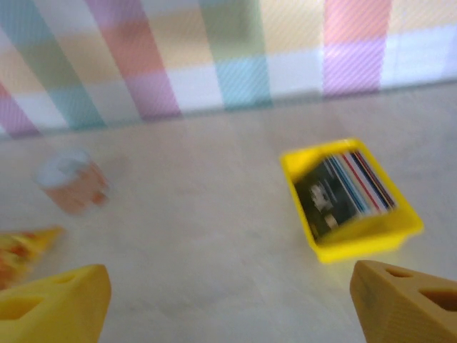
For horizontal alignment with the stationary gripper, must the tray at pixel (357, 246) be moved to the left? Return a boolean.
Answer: True
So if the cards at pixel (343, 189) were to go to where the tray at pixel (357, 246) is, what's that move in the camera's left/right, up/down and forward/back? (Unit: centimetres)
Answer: 0.1 centimetres right, 4.9 centimetres down, 2.8 centimetres back
